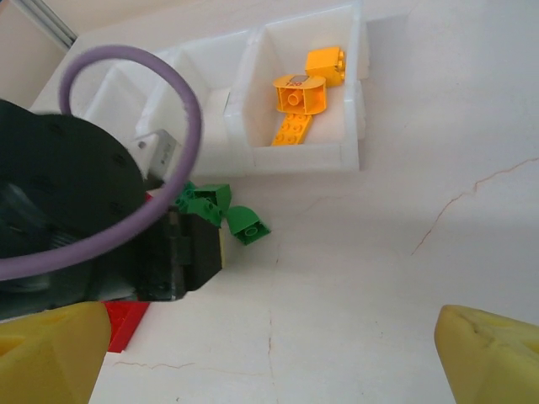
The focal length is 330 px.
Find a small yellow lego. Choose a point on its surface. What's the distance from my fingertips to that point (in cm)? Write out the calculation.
Where the fingertips would meet: pixel (272, 320), depth ≈ 9.4 cm
Small yellow lego: pixel (300, 93), depth ≈ 36.8 cm
Ahead = object depth - fingertip depth = 36.8 - 9.4 = 27.4 cm
Right of the fingertips ≈ 3.5 cm
Down from the fingertips ≈ -15.5 cm
Distance = √(ahead² + right² + down²) = √(27.4² + 3.5² + (-15.5)²) = 31.7 cm
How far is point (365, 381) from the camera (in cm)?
25.1
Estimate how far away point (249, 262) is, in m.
0.34
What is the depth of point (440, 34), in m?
0.38
